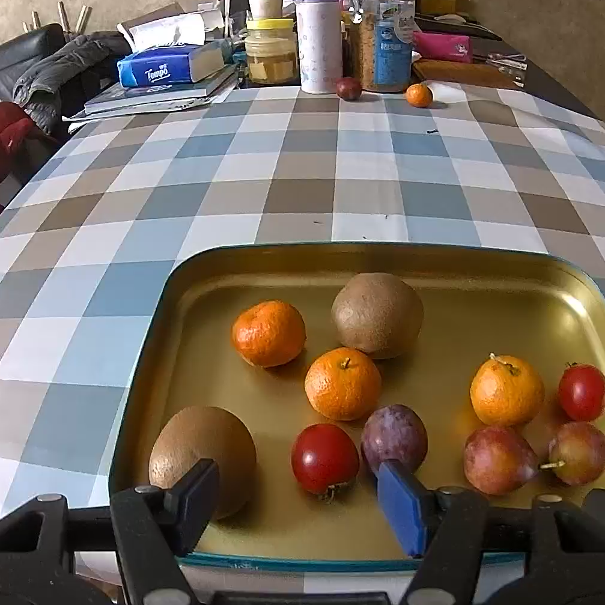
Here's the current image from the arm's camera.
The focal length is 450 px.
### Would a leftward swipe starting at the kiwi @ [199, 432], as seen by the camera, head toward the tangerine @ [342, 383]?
No.

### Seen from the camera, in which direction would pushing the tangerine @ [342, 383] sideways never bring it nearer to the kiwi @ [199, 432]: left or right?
Right.

